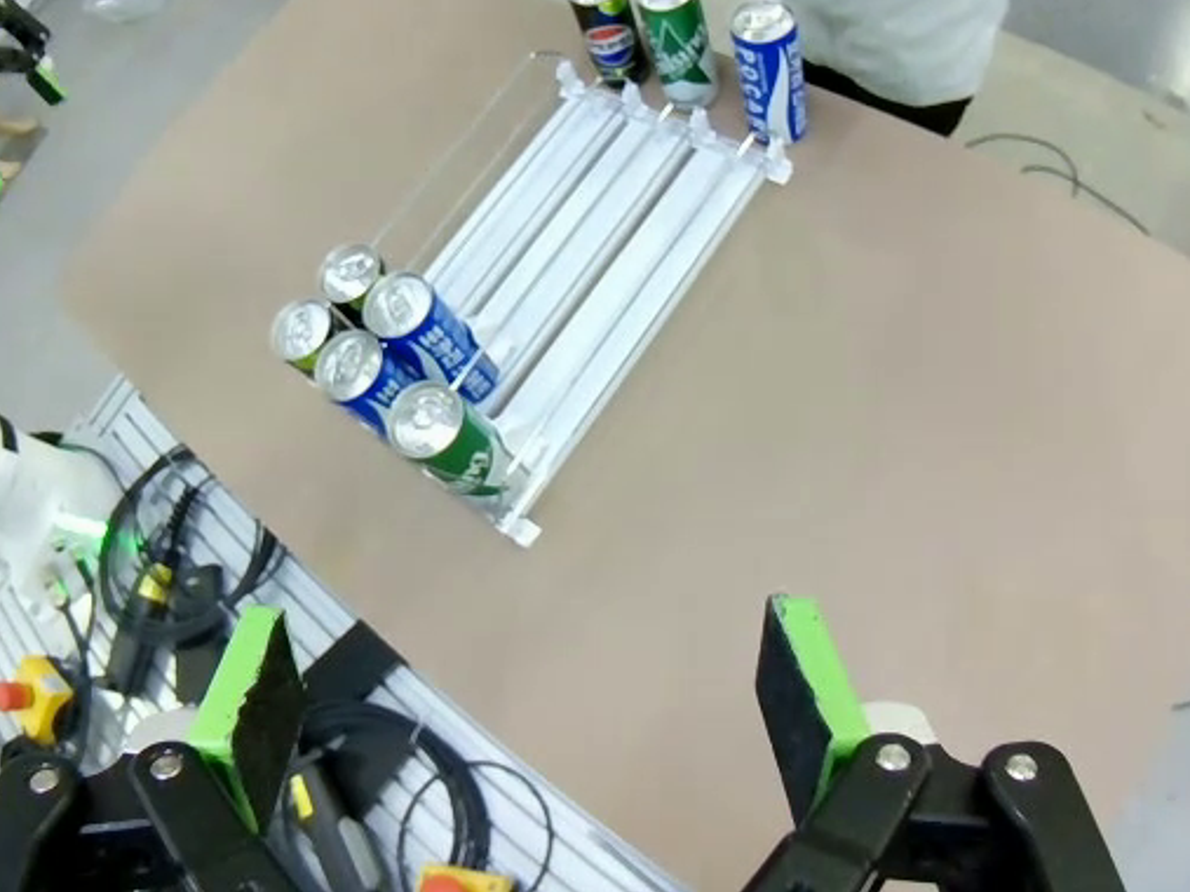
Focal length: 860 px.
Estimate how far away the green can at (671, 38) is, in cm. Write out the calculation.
Actual span ≈ 5.2 cm
Endpoints: (647, 45), (707, 30)
Span in the image = √((707 - 647)² + (45 - 30)²) = 62 px
Distance = focal length × actual span / span in the image = 860 × 5.2 / 62 = 72.1 cm
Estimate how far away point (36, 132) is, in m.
2.846
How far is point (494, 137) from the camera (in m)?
0.808
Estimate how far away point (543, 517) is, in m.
0.633
